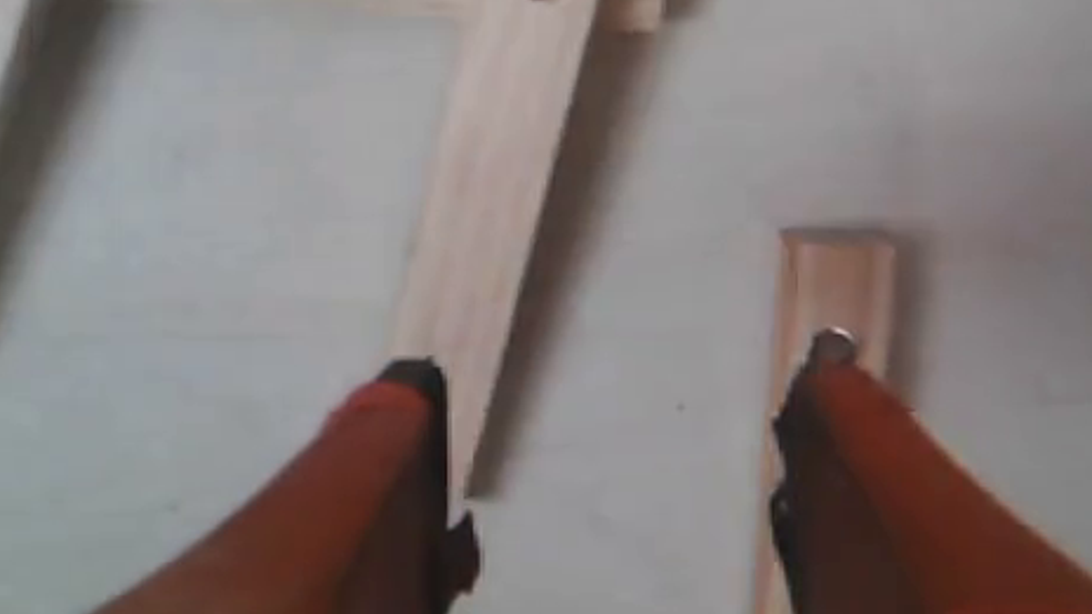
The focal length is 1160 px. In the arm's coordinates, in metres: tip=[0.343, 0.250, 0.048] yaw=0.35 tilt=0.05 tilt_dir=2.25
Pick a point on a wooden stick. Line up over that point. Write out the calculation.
Wooden stick: at (834, 274)
Spot straight below the gripper: (627, 224)
Offset right in the picture ~ 0.031 m
Offset up in the picture ~ -0.004 m
Picture right, in the arm's axes = (cos(yaw), sin(yaw)) = (cos(0.35), sin(0.35)) = (0.939, 0.343)
Picture up, in the arm's axes = (-sin(yaw), cos(yaw)) = (-0.343, 0.939)
Move = offset right * picture right + offset up * picture up = 0.031 * (0.939, 0.343) + (-0.004) * (-0.343, 0.939) = (0.030, 0.007) m
New position = tip + move = (0.343, 0.250) + (0.030, 0.007) = (0.373, 0.257) m
Distance to move = sqrt(0.030**2 + 0.007**2) = 0.031 m
Already lined up (within 0.02 m)? 0.031 >= 0.02, so no
